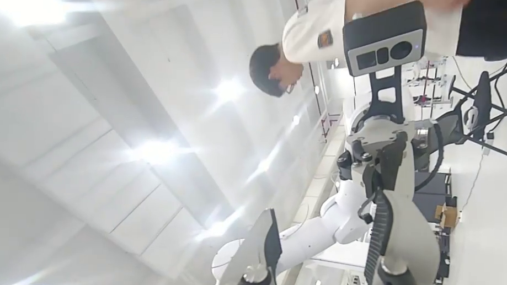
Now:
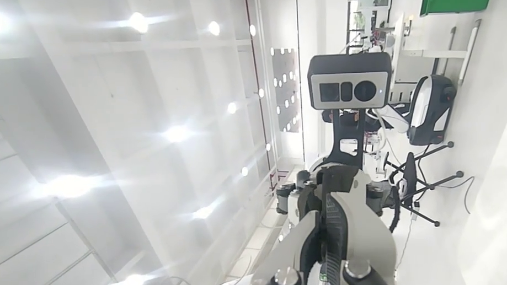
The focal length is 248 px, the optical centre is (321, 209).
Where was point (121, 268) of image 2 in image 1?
[207, 218]
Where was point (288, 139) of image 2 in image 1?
[337, 76]
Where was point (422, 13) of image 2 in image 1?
out of view
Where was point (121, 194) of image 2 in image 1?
[195, 156]
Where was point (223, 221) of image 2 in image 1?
[282, 172]
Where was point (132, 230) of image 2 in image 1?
[208, 185]
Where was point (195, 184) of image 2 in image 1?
[252, 138]
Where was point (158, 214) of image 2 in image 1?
[226, 170]
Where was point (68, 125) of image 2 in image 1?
[142, 96]
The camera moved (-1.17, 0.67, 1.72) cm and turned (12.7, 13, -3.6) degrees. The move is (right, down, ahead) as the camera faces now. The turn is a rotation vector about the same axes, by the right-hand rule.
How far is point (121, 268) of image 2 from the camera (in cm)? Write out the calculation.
Match in image 1: (207, 218)
Lens distortion: small
Without the rotation = (207, 218) rotated by (-12.7, -13, 3.6) degrees = (121, 270)
Shift in y = 270 − 268 = 2 px, too small to triangulate
Estimated depth ≈ 329.2 cm
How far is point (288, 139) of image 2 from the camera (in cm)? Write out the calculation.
Match in image 1: (337, 76)
Lens distortion: small
Without the rotation = (337, 76) rotated by (-12.7, -13, 3.6) degrees = (287, 139)
Shift in x = 287 − 288 = -1 px, too small to triangulate
Estimated depth ≈ 629.2 cm
